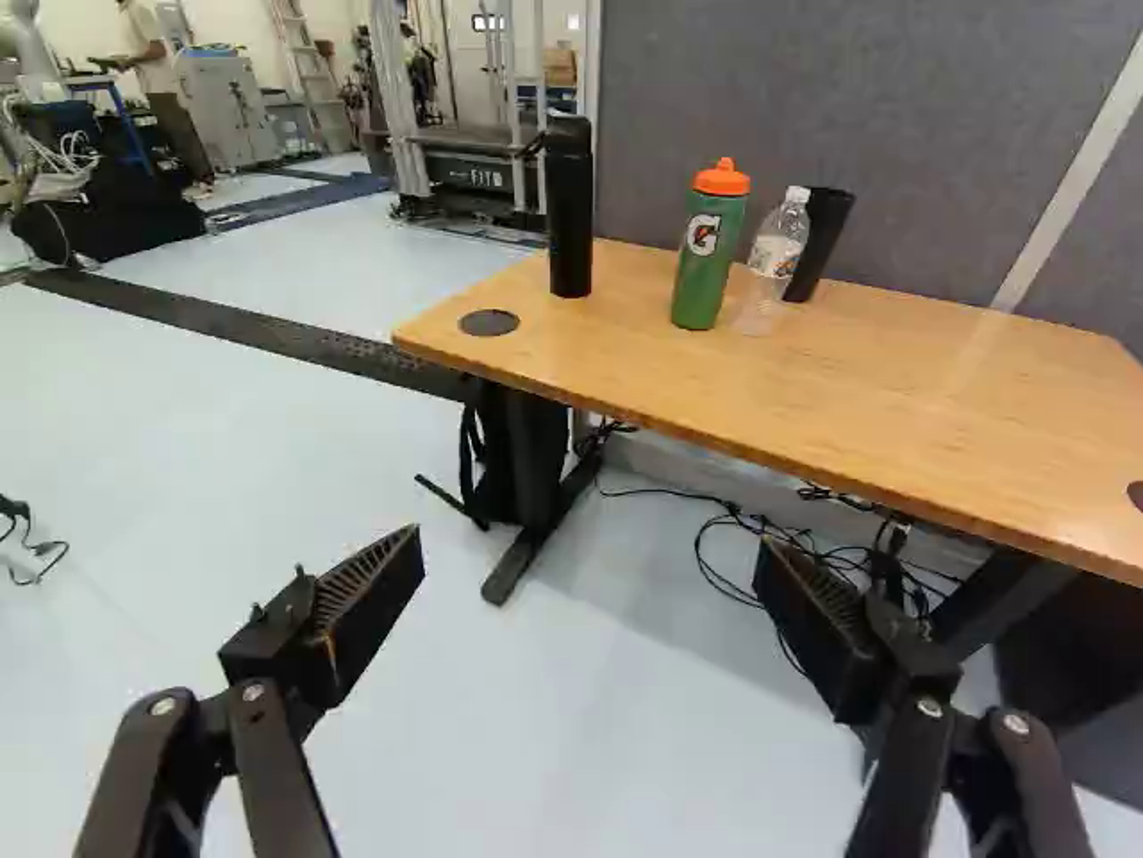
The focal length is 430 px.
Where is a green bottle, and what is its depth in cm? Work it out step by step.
Pixel: (717, 206)
Endpoints: (684, 238), (735, 249)
Size in pixels = √((735 − 684)² + (249 − 238)²) = 52 px
Actual size ≈ 7.0 cm
Depth = focal length × actual size ÷ size in pixels = 430 × 7.0 ÷ 52 = 57.9 cm
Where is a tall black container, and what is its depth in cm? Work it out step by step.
Pixel: (568, 165)
Endpoints: (547, 207), (592, 207)
Size in pixels = 592 − 547 = 45 px
Actual size ≈ 6.7 cm
Depth = focal length × actual size ÷ size in pixels = 430 × 6.7 ÷ 45 = 64.0 cm
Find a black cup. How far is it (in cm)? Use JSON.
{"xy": [831, 204], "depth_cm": 62.9}
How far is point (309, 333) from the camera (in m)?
1.964
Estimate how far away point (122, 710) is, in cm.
79.7
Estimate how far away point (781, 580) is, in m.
0.159
